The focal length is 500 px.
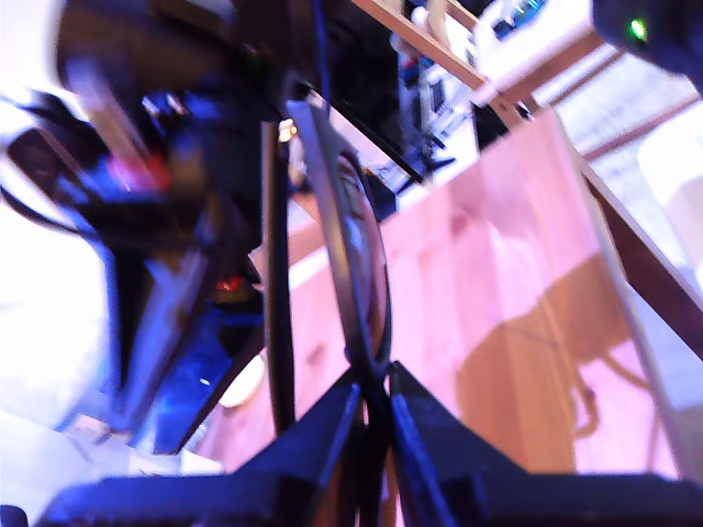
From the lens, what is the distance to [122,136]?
172 millimetres

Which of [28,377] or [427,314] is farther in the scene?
[28,377]

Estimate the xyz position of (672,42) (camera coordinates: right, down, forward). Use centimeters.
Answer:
(15.6, -11.3, 24.7)

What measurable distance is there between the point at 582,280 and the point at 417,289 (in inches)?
7.03

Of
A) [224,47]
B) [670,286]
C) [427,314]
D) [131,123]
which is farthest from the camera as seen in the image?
[670,286]

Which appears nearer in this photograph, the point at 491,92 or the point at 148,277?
the point at 148,277

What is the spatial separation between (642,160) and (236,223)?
0.32 metres

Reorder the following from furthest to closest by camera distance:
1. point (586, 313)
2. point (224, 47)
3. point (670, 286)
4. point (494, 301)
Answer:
point (670, 286) > point (494, 301) > point (586, 313) > point (224, 47)

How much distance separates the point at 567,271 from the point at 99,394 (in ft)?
1.90

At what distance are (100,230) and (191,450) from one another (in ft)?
2.01

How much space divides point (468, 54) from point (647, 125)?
471mm

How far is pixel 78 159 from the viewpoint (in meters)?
0.23

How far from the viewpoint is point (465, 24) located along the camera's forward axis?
4.398ft

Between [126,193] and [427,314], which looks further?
[427,314]

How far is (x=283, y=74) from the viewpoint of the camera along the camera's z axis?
23.8 cm

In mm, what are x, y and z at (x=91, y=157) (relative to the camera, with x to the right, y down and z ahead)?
(-124, -52, 231)

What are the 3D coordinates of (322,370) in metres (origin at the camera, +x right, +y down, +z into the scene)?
(-0.042, 0.116, 0.569)

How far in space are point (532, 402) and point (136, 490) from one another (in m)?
0.33

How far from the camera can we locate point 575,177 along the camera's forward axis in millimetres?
425

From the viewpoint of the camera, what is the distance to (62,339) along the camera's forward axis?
63.7cm

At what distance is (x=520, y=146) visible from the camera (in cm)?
50.4

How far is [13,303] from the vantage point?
2.066ft

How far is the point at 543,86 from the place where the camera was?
1.11 meters
